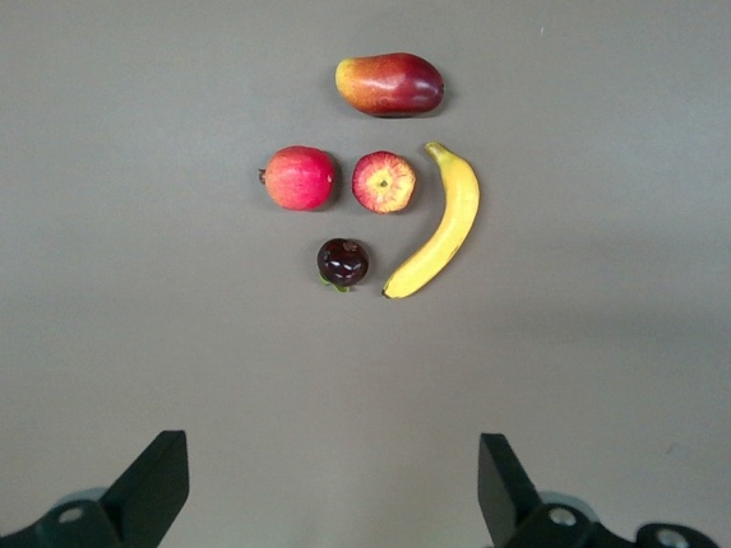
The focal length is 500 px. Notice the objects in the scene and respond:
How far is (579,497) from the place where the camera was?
63.9 centimetres

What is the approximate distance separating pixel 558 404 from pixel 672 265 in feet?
0.706

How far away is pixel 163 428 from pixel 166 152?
1.273 ft

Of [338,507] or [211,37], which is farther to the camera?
[338,507]

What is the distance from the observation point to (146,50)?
24.19 inches

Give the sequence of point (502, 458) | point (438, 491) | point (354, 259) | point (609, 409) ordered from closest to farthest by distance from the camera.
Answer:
point (502, 458)
point (354, 259)
point (609, 409)
point (438, 491)

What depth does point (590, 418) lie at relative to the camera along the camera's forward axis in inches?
24.37

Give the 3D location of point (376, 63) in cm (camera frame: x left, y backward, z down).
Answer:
(-1.2, -53.6, -23.0)

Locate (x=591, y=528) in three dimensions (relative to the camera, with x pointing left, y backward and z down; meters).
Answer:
(-0.047, -0.102, 0.053)

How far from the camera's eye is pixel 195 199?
2.100 ft

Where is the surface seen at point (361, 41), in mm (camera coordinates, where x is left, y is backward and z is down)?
(5, -578, -274)

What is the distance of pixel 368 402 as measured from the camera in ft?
2.153

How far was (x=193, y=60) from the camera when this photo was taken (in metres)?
0.609

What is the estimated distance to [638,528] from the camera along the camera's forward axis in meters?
0.636

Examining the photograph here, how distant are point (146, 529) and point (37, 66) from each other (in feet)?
2.354

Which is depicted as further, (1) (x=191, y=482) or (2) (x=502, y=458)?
(1) (x=191, y=482)

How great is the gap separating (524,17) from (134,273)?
0.584 meters

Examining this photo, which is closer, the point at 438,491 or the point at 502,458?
the point at 502,458

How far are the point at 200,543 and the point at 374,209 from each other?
0.566 metres

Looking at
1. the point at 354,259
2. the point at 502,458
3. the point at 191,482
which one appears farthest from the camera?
the point at 191,482

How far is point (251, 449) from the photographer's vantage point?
0.692 m

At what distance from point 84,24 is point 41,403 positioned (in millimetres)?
535

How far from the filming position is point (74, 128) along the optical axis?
645 millimetres
